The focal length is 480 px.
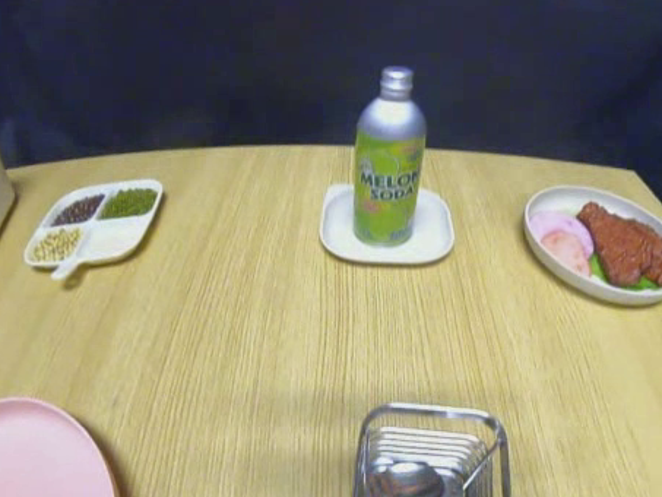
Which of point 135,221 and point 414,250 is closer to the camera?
point 414,250

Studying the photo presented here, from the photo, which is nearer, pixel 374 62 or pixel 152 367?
pixel 152 367

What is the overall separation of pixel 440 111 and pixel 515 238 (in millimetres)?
293

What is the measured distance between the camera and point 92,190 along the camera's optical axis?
574 mm

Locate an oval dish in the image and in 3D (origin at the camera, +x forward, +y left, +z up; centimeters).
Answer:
(607, 246), at (42.3, -27.2, 1.0)

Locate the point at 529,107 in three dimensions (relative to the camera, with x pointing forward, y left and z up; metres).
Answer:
(0.635, -0.277, 0.248)

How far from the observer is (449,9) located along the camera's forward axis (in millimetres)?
559

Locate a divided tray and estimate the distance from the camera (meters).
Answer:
[94,222], 0.505 meters

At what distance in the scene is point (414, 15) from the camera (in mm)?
573

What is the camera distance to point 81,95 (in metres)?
0.713

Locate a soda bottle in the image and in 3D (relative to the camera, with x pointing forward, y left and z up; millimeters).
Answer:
[389, 158], at (395, -46, 87)

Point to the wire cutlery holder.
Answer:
[431, 459]

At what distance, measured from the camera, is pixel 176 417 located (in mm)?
315

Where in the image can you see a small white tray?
(433, 233)

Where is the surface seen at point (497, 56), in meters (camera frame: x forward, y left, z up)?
(0.592, -0.213, 0.317)

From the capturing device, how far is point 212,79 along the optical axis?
0.677 metres

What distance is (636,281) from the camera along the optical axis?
39.4 cm

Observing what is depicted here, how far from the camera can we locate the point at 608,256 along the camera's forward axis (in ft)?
1.356

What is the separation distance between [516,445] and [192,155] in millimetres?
608

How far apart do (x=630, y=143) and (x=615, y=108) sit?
0.254 ft

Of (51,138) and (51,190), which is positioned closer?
(51,190)

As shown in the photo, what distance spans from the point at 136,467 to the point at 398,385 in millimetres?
202
